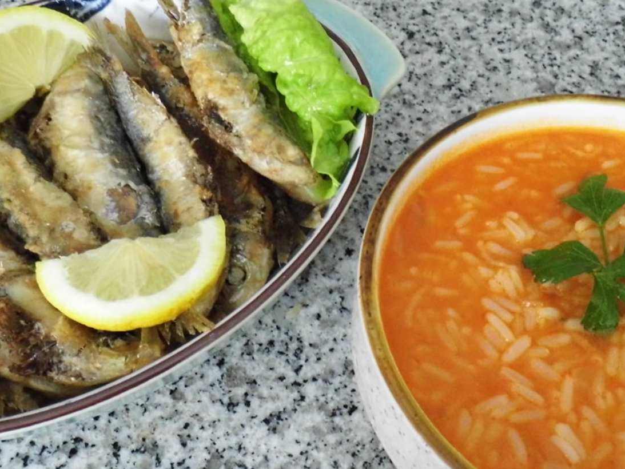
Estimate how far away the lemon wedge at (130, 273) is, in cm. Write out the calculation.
Edges: (40, 291), (226, 246)
True size: about 5.9 cm
Size in the image = sqrt((226 - 40)^2 + (291 - 246)^2) = 191 px
Focal length: about 960 px
Depth = focal length * true size / size in the image = 960 * 5.9 / 191 = 29.7 cm
